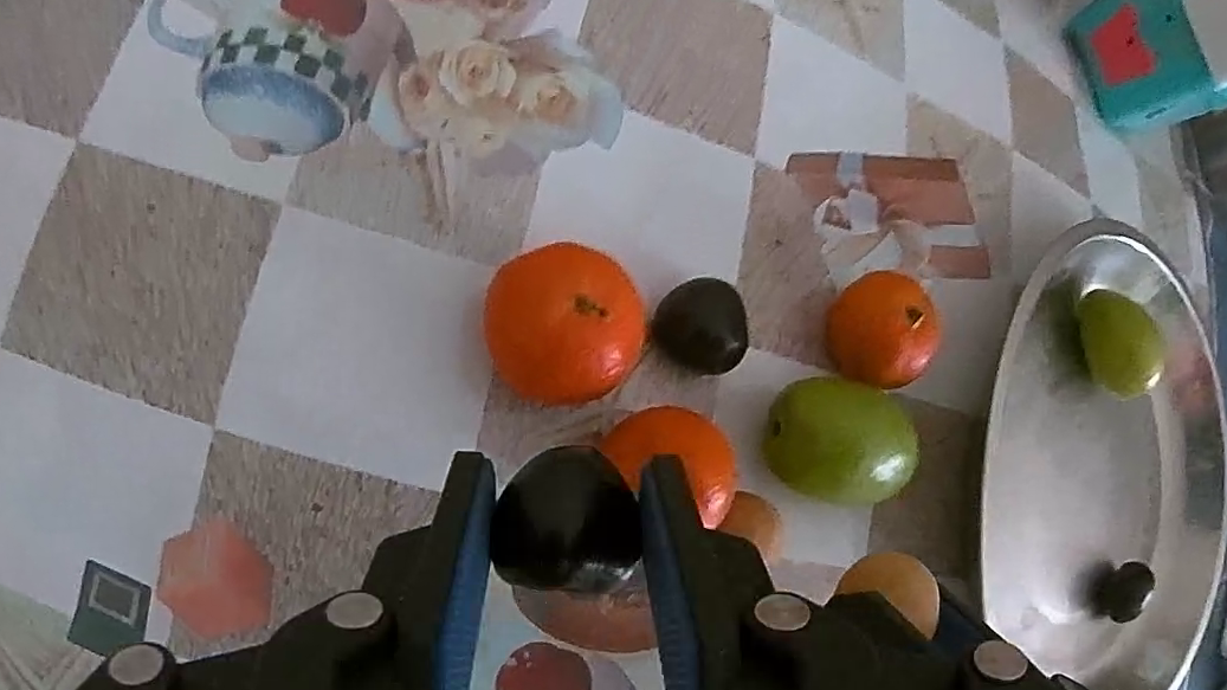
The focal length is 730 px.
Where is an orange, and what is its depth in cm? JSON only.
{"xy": [561, 322], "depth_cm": 17.0}
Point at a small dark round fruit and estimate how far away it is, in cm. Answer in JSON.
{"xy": [568, 530], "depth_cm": 11.5}
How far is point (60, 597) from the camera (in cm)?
14.5
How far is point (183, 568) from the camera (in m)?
0.158
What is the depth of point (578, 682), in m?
0.180
